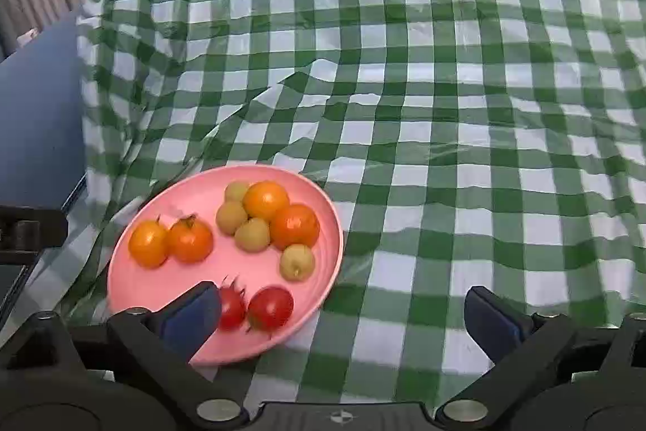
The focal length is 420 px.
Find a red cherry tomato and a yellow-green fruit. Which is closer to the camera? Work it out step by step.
Red cherry tomato: at (270, 306), depth ≈ 25.8 cm
Yellow-green fruit: at (252, 236), depth ≈ 31.8 cm
Comparison: 25.8 < 31.8
Closer: red cherry tomato
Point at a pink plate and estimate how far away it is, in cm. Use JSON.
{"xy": [196, 195], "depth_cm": 36.9}
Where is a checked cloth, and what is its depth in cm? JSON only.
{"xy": [520, 41], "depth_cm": 45.4}
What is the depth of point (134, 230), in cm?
32.5
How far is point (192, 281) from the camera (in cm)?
30.6
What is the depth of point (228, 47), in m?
0.53
